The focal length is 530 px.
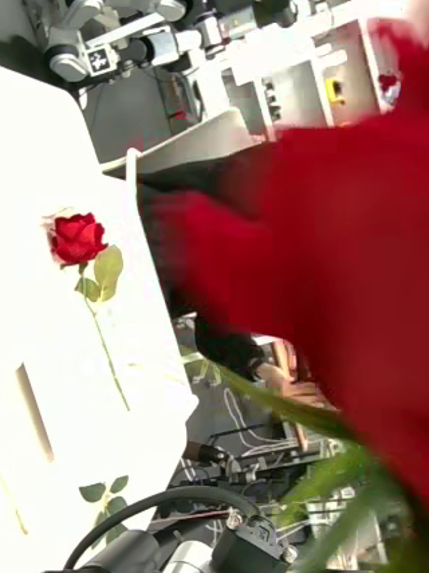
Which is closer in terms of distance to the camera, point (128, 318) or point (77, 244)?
point (77, 244)

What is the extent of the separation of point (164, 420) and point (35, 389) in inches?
12.03

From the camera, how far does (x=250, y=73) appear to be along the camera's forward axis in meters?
3.699

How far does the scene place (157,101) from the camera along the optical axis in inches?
179.49

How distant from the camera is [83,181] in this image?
0.811m

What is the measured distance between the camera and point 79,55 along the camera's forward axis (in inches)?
85.04

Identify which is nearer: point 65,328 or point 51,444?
point 51,444

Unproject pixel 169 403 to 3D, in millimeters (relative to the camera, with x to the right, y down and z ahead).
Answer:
(-74, 192, 854)

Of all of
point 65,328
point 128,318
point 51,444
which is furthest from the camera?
point 128,318

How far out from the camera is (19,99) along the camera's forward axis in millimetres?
800

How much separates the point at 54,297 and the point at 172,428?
0.432 m

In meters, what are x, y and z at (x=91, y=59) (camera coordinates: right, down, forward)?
(-0.419, -0.771, 1.834)

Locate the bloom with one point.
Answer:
[422, 269]

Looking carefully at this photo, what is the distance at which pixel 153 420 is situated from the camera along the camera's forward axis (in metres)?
0.866

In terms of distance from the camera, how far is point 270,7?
2.285 metres

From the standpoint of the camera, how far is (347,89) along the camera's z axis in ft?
11.996

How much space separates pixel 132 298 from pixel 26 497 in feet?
1.156

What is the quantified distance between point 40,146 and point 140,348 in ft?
1.148
